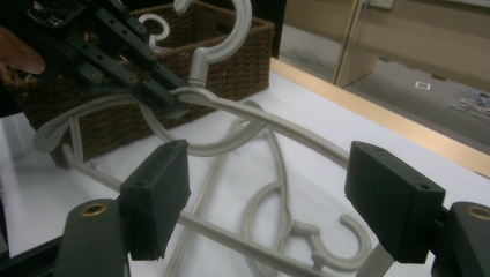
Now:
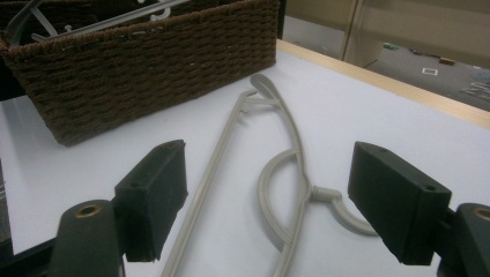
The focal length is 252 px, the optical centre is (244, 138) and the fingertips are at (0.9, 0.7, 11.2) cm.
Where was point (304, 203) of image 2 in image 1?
[285, 236]
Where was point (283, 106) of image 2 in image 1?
[273, 136]
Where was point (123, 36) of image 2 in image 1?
[124, 68]
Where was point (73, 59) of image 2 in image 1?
[75, 91]
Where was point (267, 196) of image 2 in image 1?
[251, 229]
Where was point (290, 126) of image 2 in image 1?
[278, 157]
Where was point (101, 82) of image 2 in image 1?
[100, 110]
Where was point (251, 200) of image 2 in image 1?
[236, 230]
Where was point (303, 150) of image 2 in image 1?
[287, 183]
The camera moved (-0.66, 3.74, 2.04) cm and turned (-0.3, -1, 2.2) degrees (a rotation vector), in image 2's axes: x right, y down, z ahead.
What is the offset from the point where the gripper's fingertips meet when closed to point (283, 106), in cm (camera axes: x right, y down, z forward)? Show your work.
Match in image 1: (273, 136)
Lens distortion: small
Without the rotation = (273, 136) rotated by (0.3, 1, -2.2) degrees = (277, 133)
Disparity in y = 133 − 106 = 27 px
Pixels from centre = 133 − 138 = -5 px
Depth = (focal length × move down − pixels from centre × move ahead) ÷ disparity = (252 × 3.74 − (-5) × 2.04) ÷ 27 = (942.48 − (-10.2)) ÷ 27 = 952.68 ÷ 27 = 35.3 cm
Right of the camera = (x − centre x) × depth ÷ focal length = (283 − 244) × 35.3 ÷ 252 = 5.5 cm
Down from the camera = (y − centre y) × depth ÷ focal length = (106 − 138) × 35.3 ÷ 252 = -4.5 cm
From the fingertips = (right, down, depth) − fingertips = (5.5, -4.5, 35.3) − (0.9, 0.7, 11.2) = (4.6, -5.2, 24.1) cm
If I closed now, would that point be between the fingertips? no
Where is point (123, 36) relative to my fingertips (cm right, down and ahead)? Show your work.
Match in image 1: (124, 68)
Lens distortion: small
Without the rotation = (124, 68) rotated by (0.3, 1, -2.2) degrees = (127, 72)
Disparity in y = 72 − 36 = 36 px
Pixels from centre = 72 − 138 = -66 px
Depth = (focal length × move down − pixels from centre × move ahead) ÷ disparity = (252 × 3.74 − (-66) × 2.04) ÷ 36 = (942.48 − (-134.64)) ÷ 36 = 1077.12 ÷ 36 = 29.9 cm
Right of the camera ≈ -14.6 cm
Down from the camera ≈ -12.3 cm
From the fingertips = (right, down, depth) − fingertips = (-14.6, -12.3, 29.9) − (0.9, 0.7, 11.2) = (-15.5, -13.0, 18.7) cm
If I closed now, would that point be between the fingertips? no
